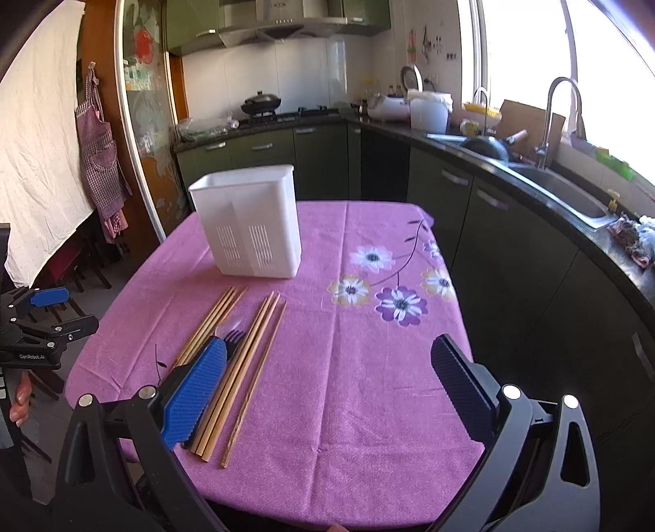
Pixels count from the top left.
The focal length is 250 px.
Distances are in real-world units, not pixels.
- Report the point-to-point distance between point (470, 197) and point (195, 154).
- Straight-line distance, point (470, 197) to point (195, 154): 172.1 centimetres.
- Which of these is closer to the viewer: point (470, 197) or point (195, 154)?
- Of point (470, 197) and point (195, 154), the camera is closer to point (470, 197).
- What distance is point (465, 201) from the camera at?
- Point (465, 201) has a depth from the camera of 70.6 centimetres.
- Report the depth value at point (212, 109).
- The camera sees point (212, 109) at a depth of 172.1 centimetres.
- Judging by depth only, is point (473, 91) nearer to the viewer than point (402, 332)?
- nope
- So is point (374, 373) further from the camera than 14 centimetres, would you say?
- yep
